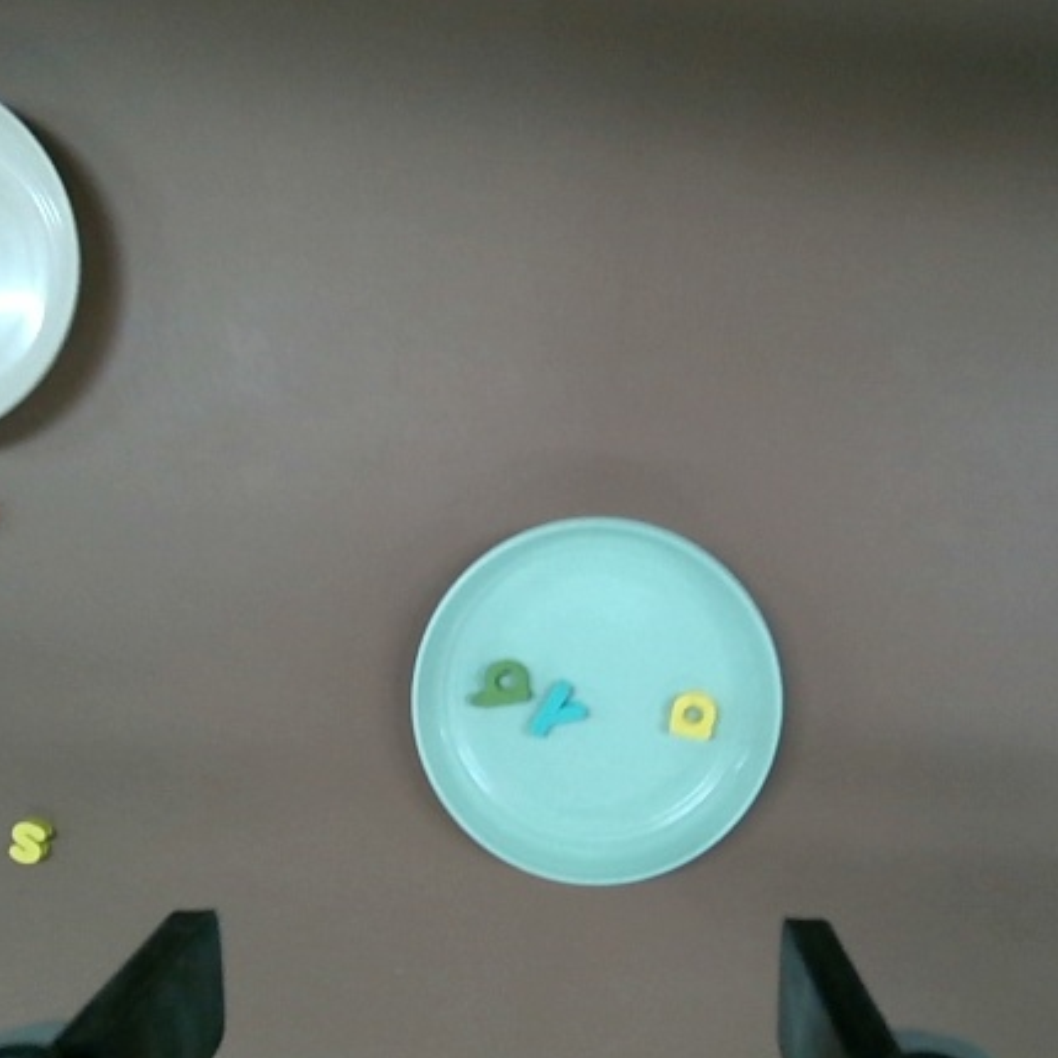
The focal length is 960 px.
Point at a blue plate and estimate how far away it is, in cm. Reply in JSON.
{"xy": [611, 613], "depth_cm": 52.7}
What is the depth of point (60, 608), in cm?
54.7
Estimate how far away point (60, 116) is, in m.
0.525
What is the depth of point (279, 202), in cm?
52.4
